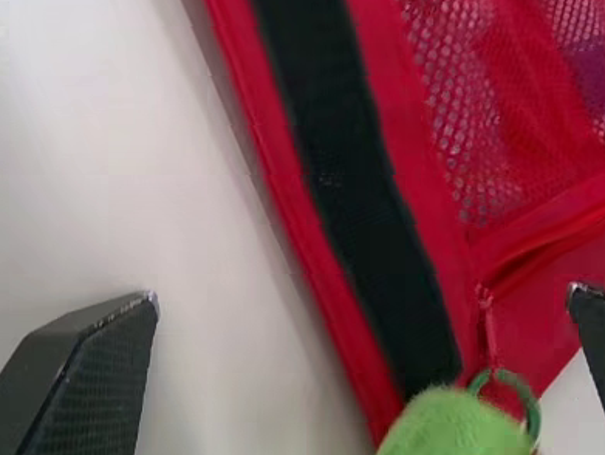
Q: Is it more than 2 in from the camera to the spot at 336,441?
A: yes
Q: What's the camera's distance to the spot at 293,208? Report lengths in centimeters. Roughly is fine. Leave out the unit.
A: 12
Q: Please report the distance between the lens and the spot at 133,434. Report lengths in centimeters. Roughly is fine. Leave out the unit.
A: 9
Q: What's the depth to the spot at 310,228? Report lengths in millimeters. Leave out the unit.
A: 121
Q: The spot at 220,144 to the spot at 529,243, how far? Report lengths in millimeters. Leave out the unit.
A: 88
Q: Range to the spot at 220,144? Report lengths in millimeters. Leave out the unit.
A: 115
